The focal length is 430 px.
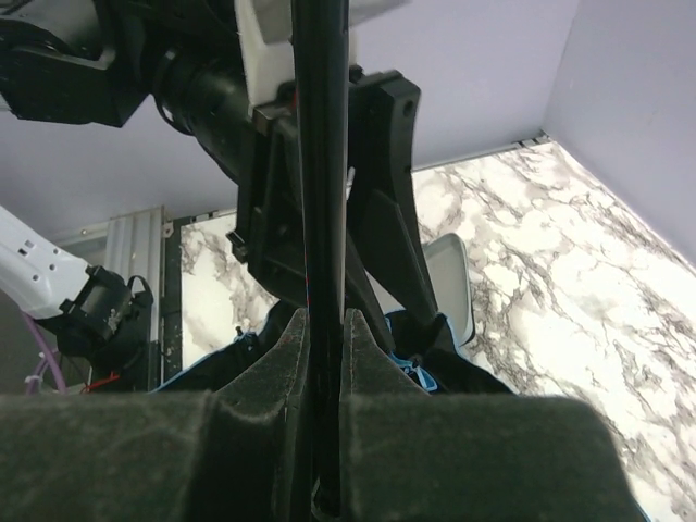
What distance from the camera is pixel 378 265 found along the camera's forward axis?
0.24 meters

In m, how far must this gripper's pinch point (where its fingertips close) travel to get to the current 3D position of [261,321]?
0.46

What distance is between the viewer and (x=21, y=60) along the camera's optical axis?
0.21 meters

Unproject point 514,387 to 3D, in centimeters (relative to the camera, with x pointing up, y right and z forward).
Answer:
(-14.7, 19.4, 50.4)

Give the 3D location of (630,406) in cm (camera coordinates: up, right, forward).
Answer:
(-16.2, 31.7, 47.9)

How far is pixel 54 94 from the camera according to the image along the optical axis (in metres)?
0.22

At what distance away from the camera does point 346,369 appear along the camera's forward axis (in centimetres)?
9.2

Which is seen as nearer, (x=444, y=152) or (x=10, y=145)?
(x=10, y=145)

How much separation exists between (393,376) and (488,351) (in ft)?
1.60

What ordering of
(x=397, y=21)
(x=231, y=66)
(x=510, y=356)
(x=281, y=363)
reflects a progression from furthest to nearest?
(x=397, y=21), (x=510, y=356), (x=231, y=66), (x=281, y=363)

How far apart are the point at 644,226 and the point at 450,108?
1.216 feet

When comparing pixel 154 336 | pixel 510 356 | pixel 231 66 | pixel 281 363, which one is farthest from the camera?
pixel 154 336

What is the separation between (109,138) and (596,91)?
2.575 ft

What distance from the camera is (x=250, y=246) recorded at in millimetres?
214

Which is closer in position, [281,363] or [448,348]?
[281,363]

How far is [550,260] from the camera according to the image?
623 mm

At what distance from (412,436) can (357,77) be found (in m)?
0.18

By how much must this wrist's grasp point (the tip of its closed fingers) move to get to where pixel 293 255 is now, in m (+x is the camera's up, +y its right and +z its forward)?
(0.024, -0.023, 0.063)

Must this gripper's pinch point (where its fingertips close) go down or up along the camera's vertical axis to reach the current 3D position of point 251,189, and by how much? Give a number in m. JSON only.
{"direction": "up", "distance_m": 0.053}

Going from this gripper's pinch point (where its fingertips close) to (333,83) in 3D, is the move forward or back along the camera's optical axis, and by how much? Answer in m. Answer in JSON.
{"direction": "back", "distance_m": 0.082}

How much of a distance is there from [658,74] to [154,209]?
2.674 feet

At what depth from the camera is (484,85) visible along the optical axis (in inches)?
29.51

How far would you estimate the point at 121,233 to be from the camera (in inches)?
28.61

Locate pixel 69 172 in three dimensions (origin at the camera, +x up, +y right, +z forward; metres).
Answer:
(0.144, -0.447, 0.670)

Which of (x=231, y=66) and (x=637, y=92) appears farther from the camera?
(x=637, y=92)

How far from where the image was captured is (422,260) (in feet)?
0.73

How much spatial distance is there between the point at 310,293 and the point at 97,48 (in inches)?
7.94
